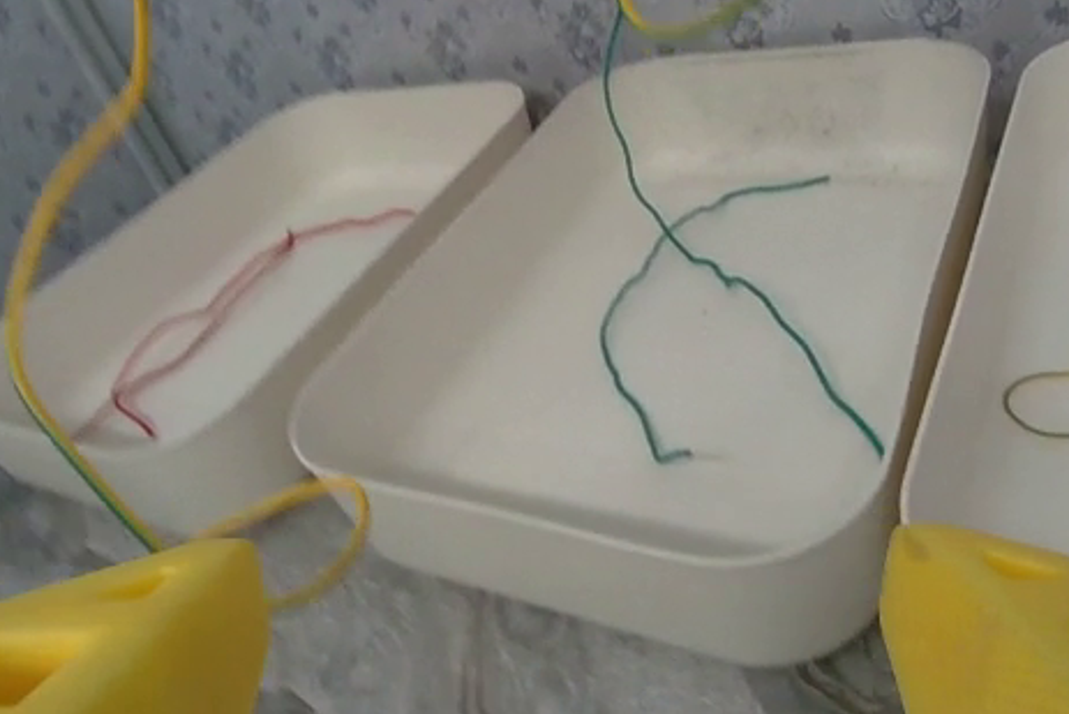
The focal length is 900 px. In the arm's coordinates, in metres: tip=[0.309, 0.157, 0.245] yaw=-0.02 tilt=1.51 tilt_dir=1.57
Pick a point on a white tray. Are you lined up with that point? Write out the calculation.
White tray: at (469, 405)
Spot straight below the gripper: below the picture
Error right in the picture ~ -0.113 m
Error up in the picture ~ 0.308 m
Picture right, in the arm's axes = (cos(yaw), sin(yaw)) = (cos(-0.02), sin(-0.02)) = (1.000, -0.020)
Picture up, in the arm's axes = (-sin(yaw), cos(yaw)) = (0.020, 1.000)
Move = error right * picture right + error up * picture up = -0.113 * (1.000, -0.020) + 0.308 * (0.020, 1.000) = (-0.107, 0.310) m
Goal = tip + move = (0.309, 0.157) + (-0.107, 0.310) = (0.202, 0.467) m
Length of the move = sqrt((-0.107)**2 + 0.310**2) = 0.328 m
Lined up (within 0.02 m)? 0.328 >= 0.02, so no
